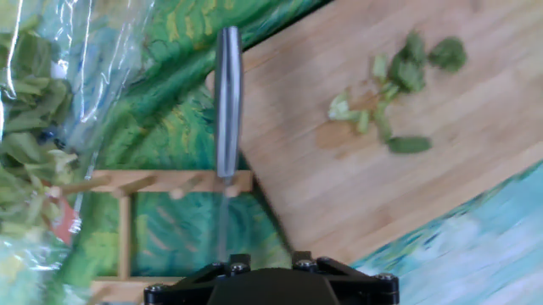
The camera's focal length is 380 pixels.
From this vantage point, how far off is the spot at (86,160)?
38.9 centimetres
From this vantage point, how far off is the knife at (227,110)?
30.0 centimetres
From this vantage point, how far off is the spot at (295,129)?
38.1 centimetres
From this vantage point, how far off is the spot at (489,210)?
41.3 centimetres
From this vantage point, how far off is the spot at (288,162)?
38.4 centimetres
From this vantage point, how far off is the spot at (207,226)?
40.3 centimetres
